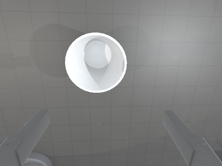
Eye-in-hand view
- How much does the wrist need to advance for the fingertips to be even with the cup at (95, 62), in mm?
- It's 185mm.
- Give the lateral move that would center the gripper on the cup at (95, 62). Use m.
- 0.023m to the left or so.
